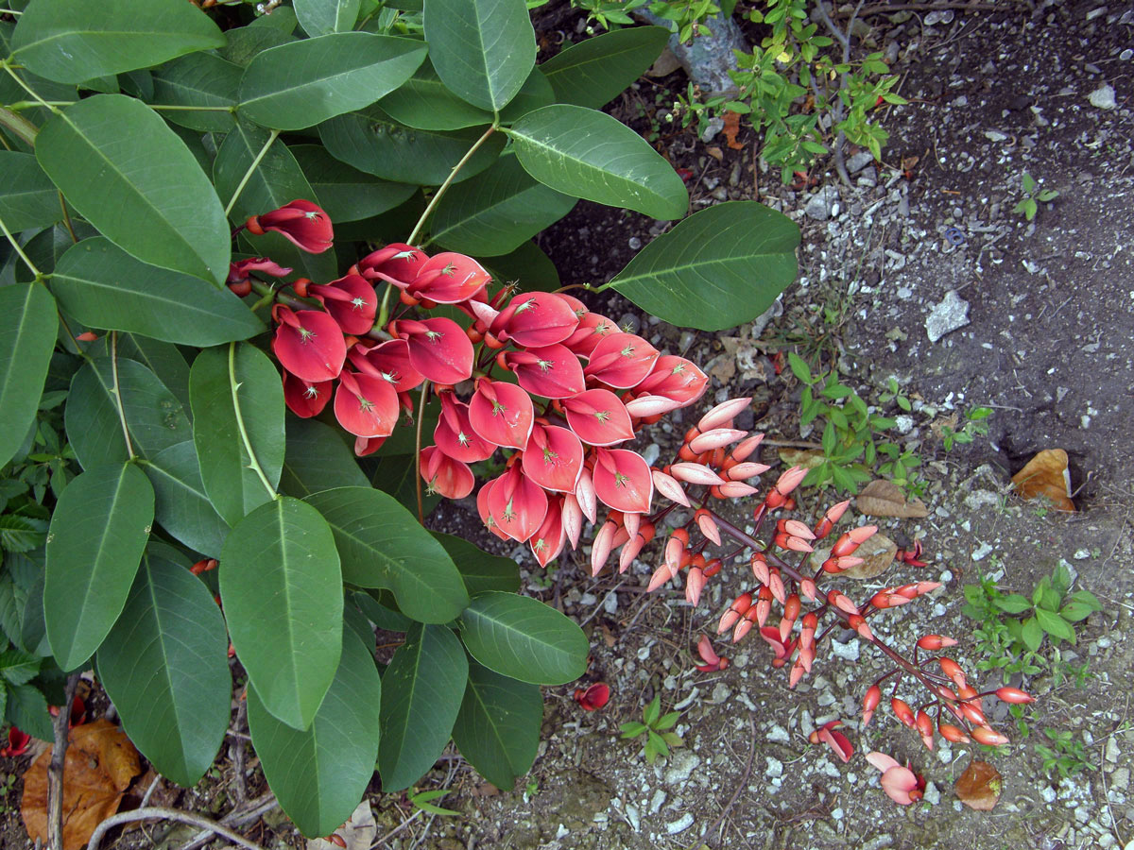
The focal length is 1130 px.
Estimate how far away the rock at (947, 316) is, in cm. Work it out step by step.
Endpoints: (925, 326), (969, 303)
True size ≈ 3.5 cm
Size in pixels = √((969 − 925)² + (326 − 303)²) = 50 px
Depth = focal length × true size / size in pixels = 1130 × 3.5 / 50 = 79.1 cm
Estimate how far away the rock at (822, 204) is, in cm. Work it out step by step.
Endpoints: (825, 185), (824, 220)
True size ≈ 2.6 cm
Size in pixels = √((825 − 824)² + (220 − 185)²) = 35 px
Depth = focal length × true size / size in pixels = 1130 × 2.6 / 35 = 83.9 cm
